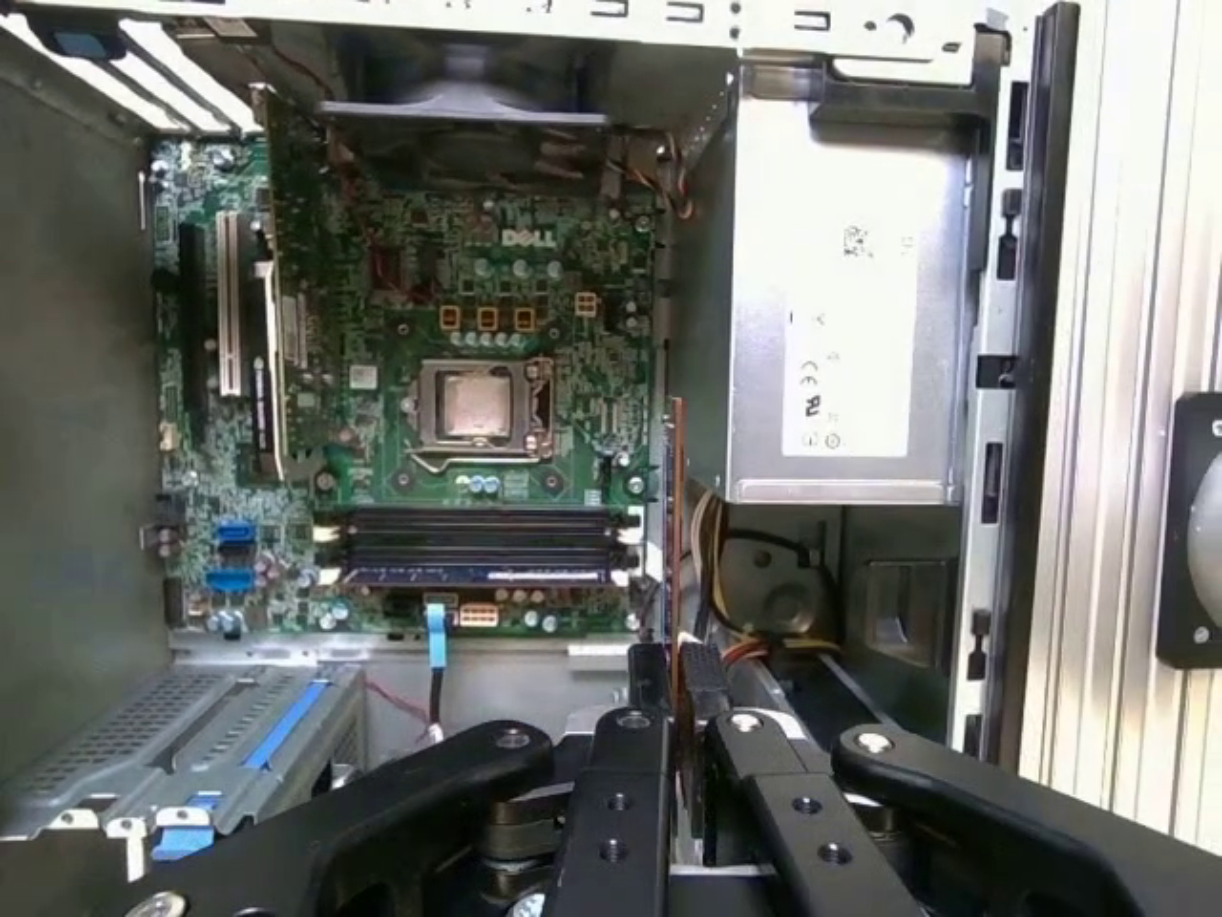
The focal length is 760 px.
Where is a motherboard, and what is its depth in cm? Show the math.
Pixel: (409, 371)
Edges: (159, 371), (653, 371)
Apparent size = 653 − 159 = 494 px
True size ≈ 24.6 cm
Depth = focal length × true size / apparent size = 760 × 24.6 / 494 = 37.8 cm
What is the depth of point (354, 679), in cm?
39.0
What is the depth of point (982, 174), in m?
0.24
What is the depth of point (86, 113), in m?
0.32
